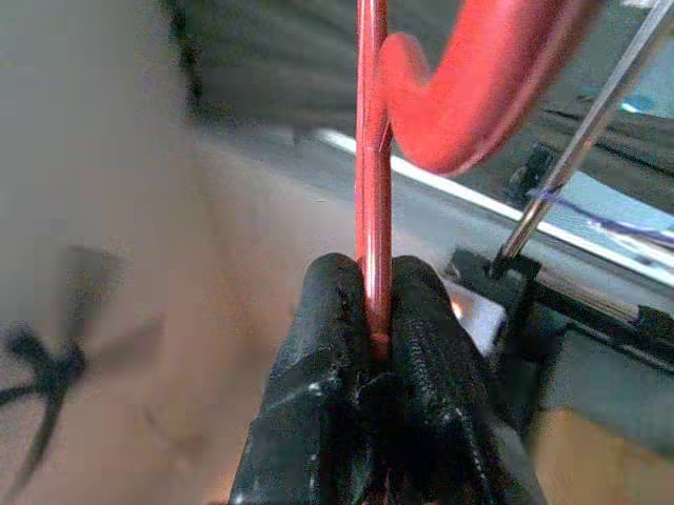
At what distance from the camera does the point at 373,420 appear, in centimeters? 6.0
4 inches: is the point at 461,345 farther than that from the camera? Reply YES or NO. NO
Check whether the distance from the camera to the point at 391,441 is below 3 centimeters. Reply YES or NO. NO
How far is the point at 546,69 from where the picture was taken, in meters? 0.048
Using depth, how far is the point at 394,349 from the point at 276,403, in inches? 0.8
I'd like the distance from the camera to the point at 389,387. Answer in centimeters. 6.2
